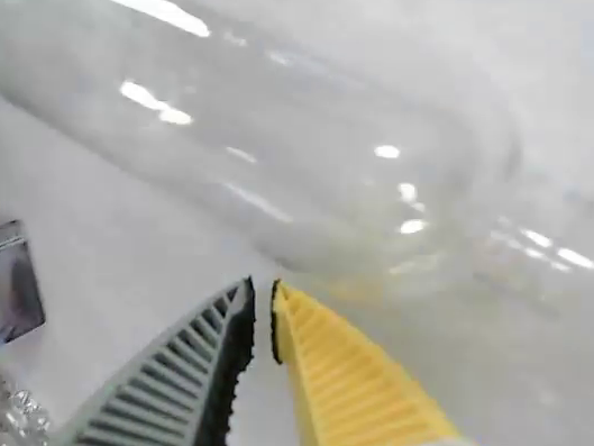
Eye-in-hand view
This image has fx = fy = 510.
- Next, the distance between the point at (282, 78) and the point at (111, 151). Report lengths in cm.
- I'd say 7cm.
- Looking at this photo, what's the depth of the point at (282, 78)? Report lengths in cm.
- About 12cm from the camera.
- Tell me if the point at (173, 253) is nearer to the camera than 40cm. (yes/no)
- Yes
